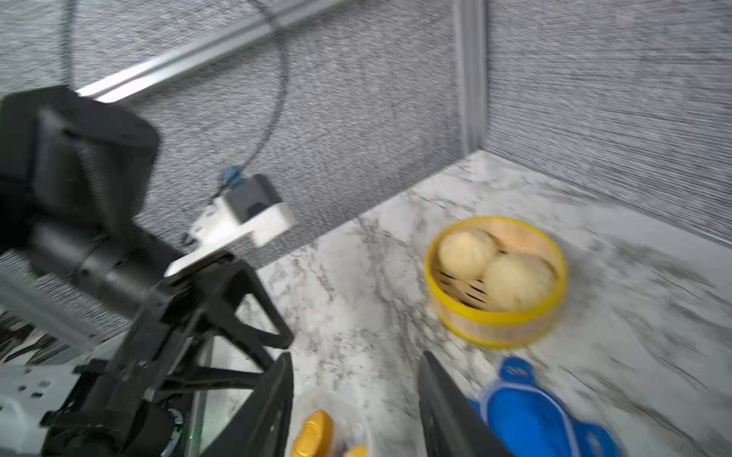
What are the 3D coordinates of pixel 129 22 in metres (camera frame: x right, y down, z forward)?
(-0.353, -0.288, 0.395)

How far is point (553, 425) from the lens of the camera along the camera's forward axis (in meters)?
0.248

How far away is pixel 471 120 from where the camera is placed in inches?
26.07

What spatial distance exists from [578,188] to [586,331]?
0.271 metres

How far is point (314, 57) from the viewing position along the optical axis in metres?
0.501

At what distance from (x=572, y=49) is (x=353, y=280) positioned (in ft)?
1.724

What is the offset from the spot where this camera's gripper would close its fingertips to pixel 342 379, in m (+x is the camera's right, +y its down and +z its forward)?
(-0.020, 0.152, 0.256)

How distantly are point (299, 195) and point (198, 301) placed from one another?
45.3cm

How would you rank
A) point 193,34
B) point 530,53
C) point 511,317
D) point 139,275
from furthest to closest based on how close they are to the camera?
point 530,53
point 193,34
point 511,317
point 139,275

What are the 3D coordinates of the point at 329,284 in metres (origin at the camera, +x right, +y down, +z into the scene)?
(-0.053, 0.113, 0.491)

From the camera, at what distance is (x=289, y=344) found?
9.24 inches

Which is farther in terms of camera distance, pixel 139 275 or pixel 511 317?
pixel 511 317

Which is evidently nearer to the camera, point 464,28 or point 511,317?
point 511,317

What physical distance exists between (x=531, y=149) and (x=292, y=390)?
2.164ft

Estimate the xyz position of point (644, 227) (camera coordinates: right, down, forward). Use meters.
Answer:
(0.410, 0.009, 0.364)

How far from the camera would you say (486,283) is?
330 millimetres

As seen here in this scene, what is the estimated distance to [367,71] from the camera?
0.546m

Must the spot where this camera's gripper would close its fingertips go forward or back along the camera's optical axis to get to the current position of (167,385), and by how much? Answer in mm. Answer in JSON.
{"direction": "forward", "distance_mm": 72}

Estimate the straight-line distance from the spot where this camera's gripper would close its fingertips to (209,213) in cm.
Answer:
16.2

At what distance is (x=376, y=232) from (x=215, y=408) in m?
0.391

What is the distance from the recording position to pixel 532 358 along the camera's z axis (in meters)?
0.296

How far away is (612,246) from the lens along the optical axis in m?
0.359

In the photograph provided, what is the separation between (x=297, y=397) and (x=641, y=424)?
36.7 cm

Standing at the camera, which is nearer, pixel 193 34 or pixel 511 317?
pixel 511 317

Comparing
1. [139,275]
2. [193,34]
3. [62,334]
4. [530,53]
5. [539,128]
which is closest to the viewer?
[139,275]

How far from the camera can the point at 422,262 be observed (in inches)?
17.82

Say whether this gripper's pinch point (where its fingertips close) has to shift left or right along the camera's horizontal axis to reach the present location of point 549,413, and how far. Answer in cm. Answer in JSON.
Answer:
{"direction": "right", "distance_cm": 19.1}
